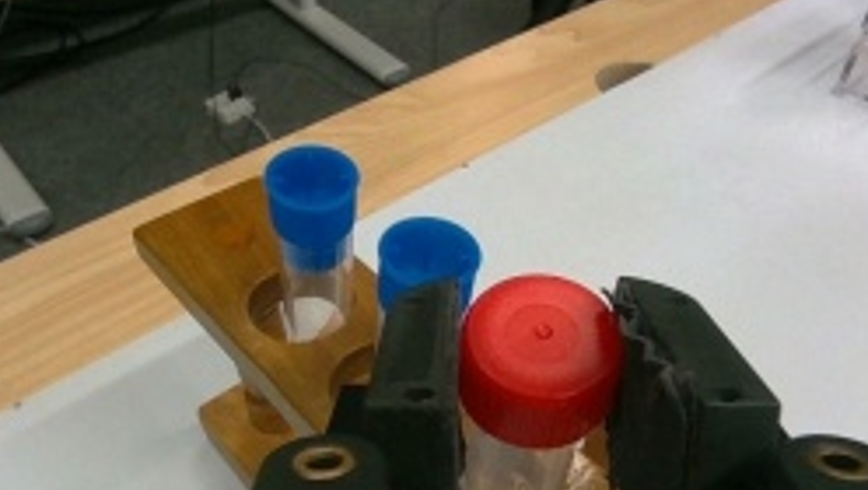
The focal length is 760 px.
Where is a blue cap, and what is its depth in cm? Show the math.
Position in the image: (425, 246)
Endpoints: (379, 264), (477, 264)
Size in the image = 477 − 379 = 98 px
Physical size ≈ 1.4 cm
Depth = focal length × physical size ÷ size in the image = 760 × 1.4 ÷ 98 = 10.9 cm
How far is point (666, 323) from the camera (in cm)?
8.8
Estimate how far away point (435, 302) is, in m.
0.092
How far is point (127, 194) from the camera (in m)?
1.306
